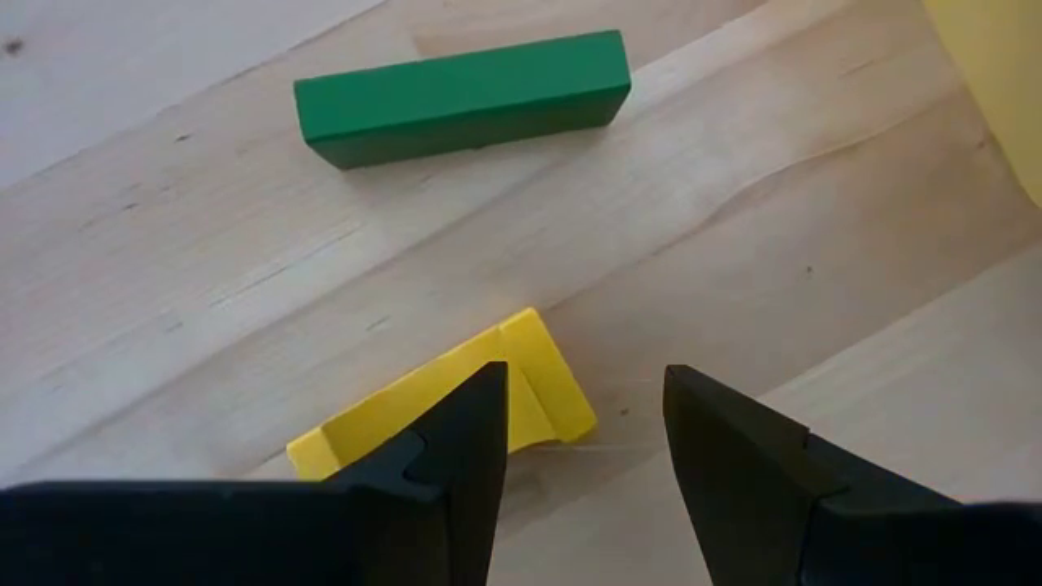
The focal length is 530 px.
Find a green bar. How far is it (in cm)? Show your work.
Position in the image: (464, 98)
Edge pixels: (300, 128), (629, 74)
Apparent size = √((629 − 300)² + (128 − 74)²) = 333 px
Physical size ≈ 7.5 cm
Depth = focal length × physical size / apparent size = 530 × 7.5 / 333 = 11.9 cm
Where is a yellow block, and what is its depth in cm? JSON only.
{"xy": [404, 401], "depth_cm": 12.2}
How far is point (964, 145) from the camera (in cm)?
14.7
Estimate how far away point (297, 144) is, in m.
0.14
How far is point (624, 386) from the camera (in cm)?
14.3
